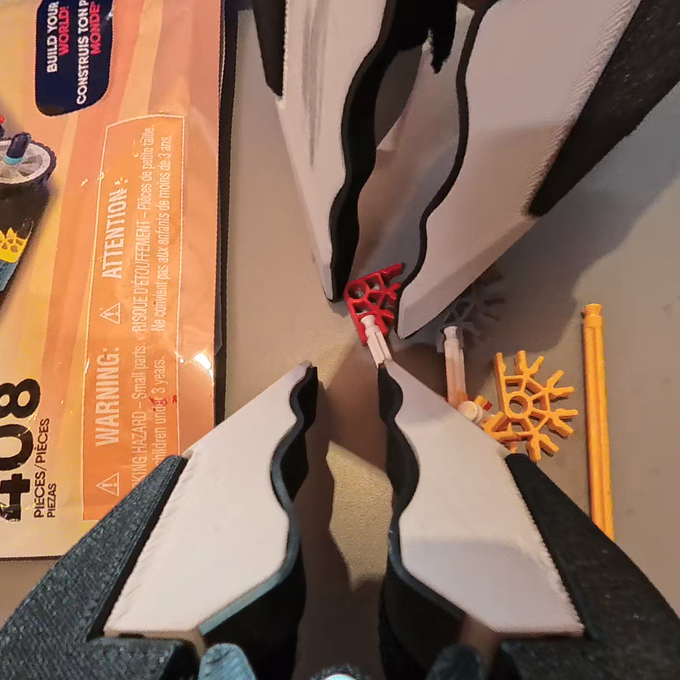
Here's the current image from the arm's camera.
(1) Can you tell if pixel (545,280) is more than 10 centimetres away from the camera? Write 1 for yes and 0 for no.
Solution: 1
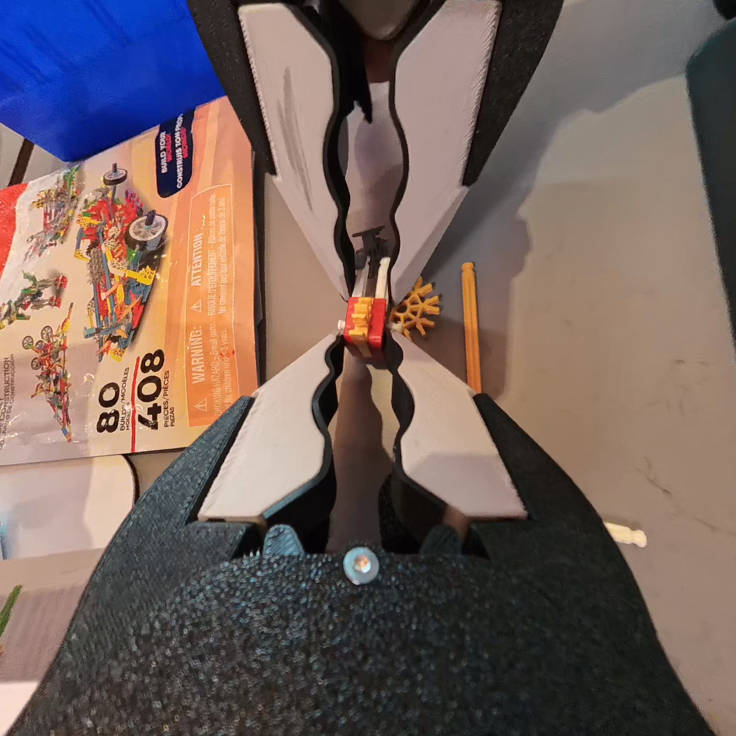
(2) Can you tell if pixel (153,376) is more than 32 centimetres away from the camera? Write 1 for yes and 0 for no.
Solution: 0
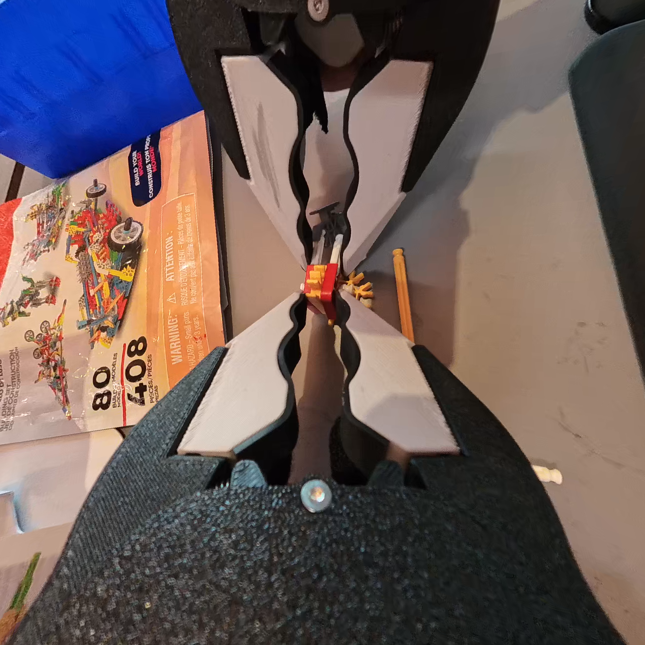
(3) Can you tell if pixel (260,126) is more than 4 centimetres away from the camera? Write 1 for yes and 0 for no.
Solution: 1
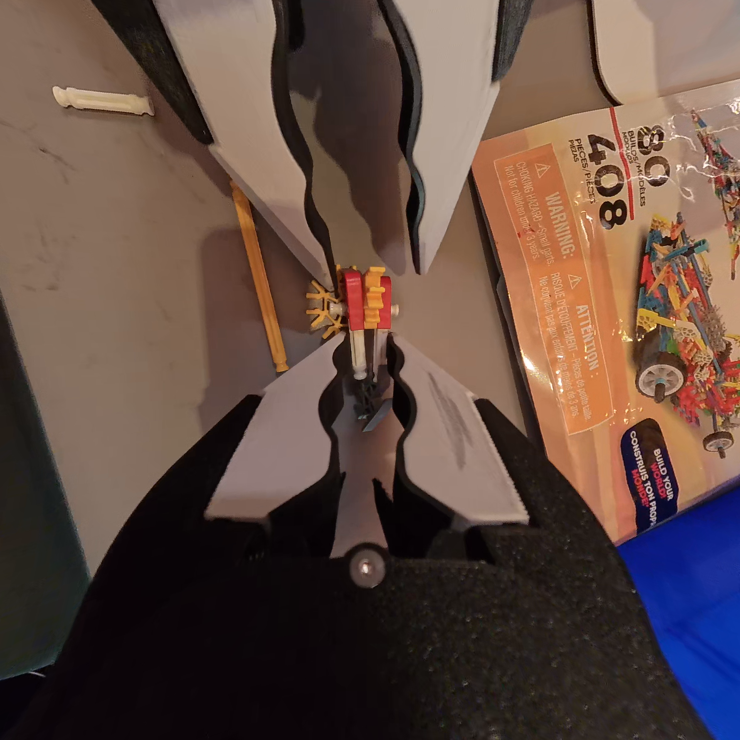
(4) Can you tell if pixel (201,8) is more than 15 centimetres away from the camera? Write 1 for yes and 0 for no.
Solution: 0
